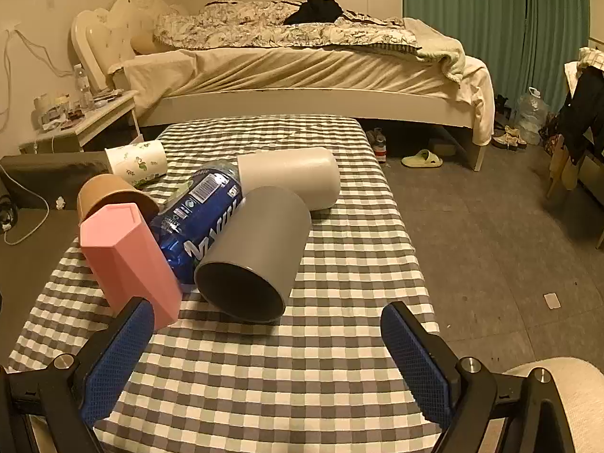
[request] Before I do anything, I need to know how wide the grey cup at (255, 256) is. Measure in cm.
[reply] 6 cm.
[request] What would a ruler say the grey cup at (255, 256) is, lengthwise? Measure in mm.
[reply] 115 mm.
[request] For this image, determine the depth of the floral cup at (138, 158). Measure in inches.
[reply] 14 in.
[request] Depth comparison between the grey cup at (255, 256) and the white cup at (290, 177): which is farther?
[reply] The white cup.
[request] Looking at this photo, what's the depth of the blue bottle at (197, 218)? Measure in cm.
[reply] 24 cm.
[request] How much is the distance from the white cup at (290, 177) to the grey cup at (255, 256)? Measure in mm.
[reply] 117 mm.
